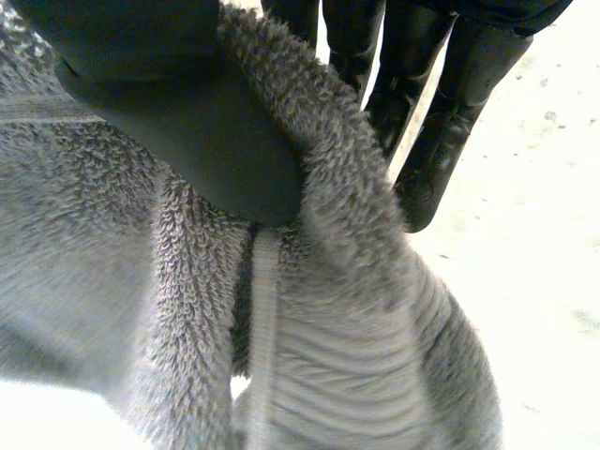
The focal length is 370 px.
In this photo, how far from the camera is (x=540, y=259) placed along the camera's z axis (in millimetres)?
507

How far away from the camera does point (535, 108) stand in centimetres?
50.1

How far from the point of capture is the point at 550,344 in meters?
0.51

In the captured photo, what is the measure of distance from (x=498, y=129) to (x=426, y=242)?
0.642ft

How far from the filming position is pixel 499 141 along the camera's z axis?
0.53 metres

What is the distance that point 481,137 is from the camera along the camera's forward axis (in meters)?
0.54

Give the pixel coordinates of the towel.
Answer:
(309, 348)

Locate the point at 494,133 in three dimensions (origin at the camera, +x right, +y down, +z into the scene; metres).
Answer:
(0.286, -0.128, 0.530)

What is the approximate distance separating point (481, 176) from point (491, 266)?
0.439ft

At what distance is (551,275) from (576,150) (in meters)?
0.17

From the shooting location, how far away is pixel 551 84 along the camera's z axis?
1.606ft

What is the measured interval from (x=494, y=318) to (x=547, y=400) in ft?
0.41

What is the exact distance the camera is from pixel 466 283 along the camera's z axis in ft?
1.84

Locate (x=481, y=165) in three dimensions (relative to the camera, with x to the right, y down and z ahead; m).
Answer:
(0.273, -0.083, 0.542)

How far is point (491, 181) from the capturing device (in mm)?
536
